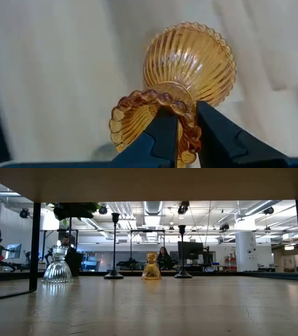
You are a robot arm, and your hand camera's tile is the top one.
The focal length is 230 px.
[request] Could you estimate how far the point at (146, 133) is from the camera in m?
[reply] About 0.074 m
[request] Check whether the distance from the camera to the point at (238, 27) is below 0.4 m. Yes or no?
[reply] Yes
[request] Is the point at (220, 10) nearer to the point the photo was taken from than the ribbed amber candle stick holder at (188, 65)? Yes or no?
[reply] No
[request] If I'm looking through this camera, how far away is the point at (200, 7) in m?
[reply] About 0.350 m
[request] Along the viewing direction, how far away is the point at (199, 127) in m?
[reply] About 0.089 m
[request] Q: distance between the ribbed amber candle stick holder at (188, 65) and the point at (199, 127) in m?
[reply] About 0.048 m
